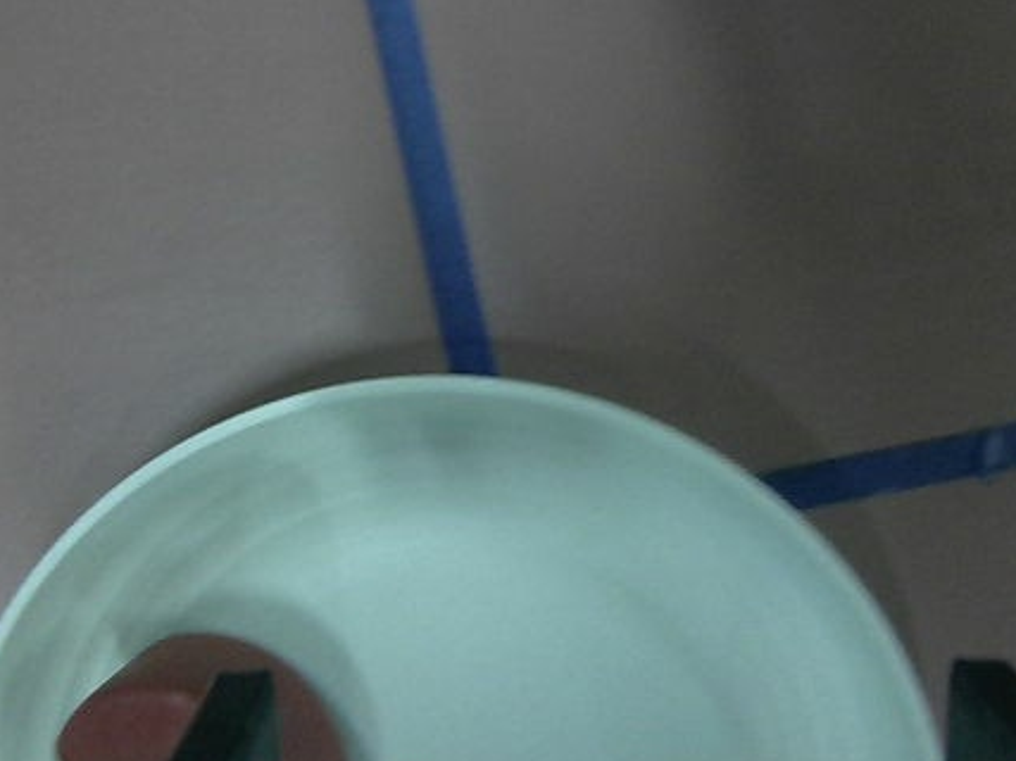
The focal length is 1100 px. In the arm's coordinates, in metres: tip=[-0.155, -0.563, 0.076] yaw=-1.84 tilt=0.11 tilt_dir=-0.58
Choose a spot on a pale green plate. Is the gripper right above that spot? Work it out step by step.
Pale green plate: pixel (588, 652)
Going straight down, the gripper lands at: (568, 569)
Offset right in the picture ≈ 0.005 m
Offset up in the picture ≈ -0.018 m
Picture right, in the arm's axes = (cos(yaw), sin(yaw)) = (cos(-1.84), sin(-1.84)) = (-0.266, -0.964)
Picture up, in the arm's axes = (-sin(yaw), cos(yaw)) = (0.964, -0.266)
Move = offset right * picture right + offset up * picture up = 0.005 * (-0.266, -0.964) + (-0.018) * (0.964, -0.266) = (-0.019, 0.000) m
Goal = tip + move = (-0.155, -0.563) + (-0.019, 0.000) = (-0.174, -0.563) m
Distance to move = sqrt((-0.019)^2 + 0.000^2) = 0.019 m
Lined up (within 0.02 m)? 0.019 < 0.02, so yes
